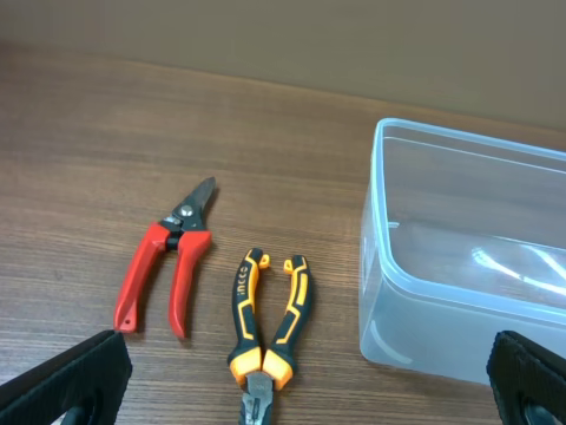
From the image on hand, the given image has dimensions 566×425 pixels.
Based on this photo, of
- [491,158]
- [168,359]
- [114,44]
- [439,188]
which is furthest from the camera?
[114,44]

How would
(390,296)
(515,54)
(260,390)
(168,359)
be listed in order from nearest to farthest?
(390,296) → (260,390) → (168,359) → (515,54)

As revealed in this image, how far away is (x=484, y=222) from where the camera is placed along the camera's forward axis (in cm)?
35.5

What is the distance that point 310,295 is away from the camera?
0.28m

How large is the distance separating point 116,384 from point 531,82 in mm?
672

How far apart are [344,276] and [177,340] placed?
135mm

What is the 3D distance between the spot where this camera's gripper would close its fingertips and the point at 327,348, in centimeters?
17.7

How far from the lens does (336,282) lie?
0.998 ft

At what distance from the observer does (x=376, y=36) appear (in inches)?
21.15

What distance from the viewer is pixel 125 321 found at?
24.9 centimetres

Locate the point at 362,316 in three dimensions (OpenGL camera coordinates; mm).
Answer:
(56, -72, -262)

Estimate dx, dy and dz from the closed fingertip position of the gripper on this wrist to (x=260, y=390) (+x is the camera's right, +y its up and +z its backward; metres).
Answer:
(-0.019, -0.068, -0.126)

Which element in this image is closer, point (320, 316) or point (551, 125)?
point (320, 316)

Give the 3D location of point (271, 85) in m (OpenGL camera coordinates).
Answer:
(-0.016, 0.192, -0.584)

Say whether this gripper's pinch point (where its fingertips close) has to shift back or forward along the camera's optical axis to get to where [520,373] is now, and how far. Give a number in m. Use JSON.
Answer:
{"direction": "back", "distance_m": 0.017}

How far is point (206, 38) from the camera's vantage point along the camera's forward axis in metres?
0.56

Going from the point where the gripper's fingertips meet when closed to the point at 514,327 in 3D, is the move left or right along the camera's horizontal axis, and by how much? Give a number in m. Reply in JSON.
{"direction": "right", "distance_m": 0.115}

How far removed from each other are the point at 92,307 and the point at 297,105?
381mm

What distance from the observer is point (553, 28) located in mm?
507

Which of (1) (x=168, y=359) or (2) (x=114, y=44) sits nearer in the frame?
(1) (x=168, y=359)

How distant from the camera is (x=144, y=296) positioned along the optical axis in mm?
279

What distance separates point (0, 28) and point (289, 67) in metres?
0.42

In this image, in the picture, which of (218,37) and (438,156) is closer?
(438,156)

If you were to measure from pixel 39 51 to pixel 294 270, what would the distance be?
1.781 ft

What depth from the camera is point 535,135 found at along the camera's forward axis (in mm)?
567

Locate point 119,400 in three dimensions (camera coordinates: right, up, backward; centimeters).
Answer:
(-4.0, -4.6, -9.6)

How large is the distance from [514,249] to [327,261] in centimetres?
19.3
